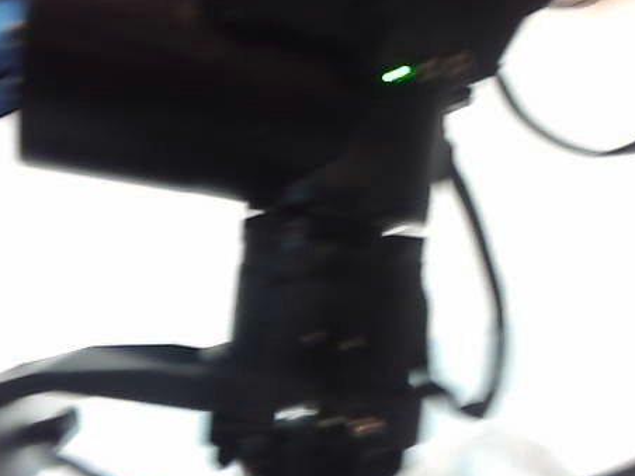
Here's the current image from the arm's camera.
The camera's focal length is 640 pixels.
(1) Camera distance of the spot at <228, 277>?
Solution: 38.0 centimeters
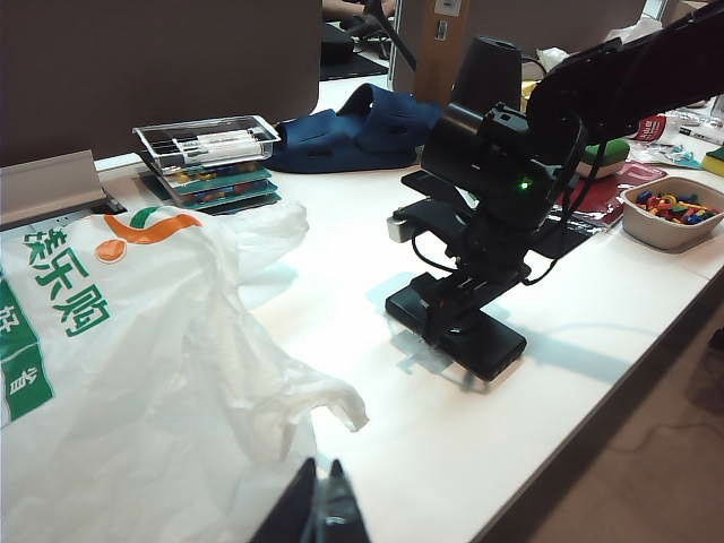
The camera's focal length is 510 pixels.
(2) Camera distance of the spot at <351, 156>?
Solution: 82.1 centimeters
